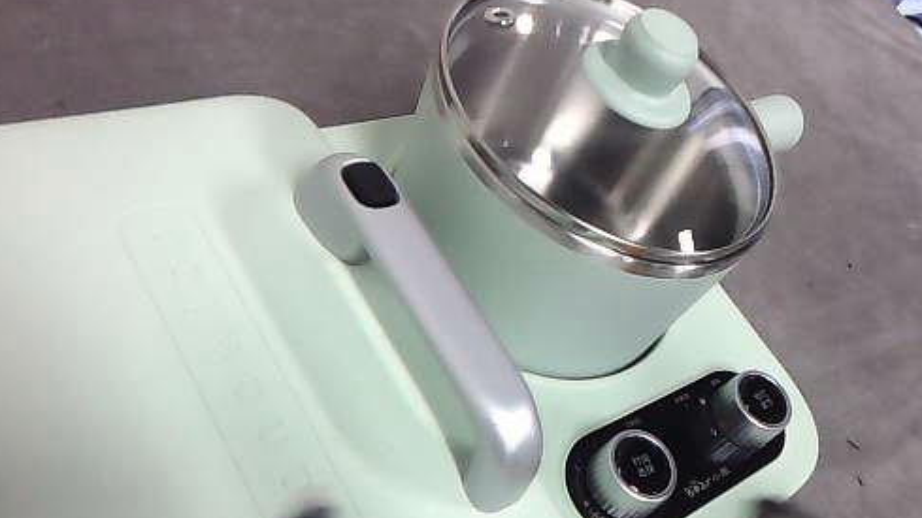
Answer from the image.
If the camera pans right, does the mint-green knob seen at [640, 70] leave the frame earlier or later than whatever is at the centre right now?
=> later
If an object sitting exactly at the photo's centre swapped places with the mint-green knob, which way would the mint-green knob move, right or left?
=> left
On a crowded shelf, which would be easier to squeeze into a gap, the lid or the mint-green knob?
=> the mint-green knob
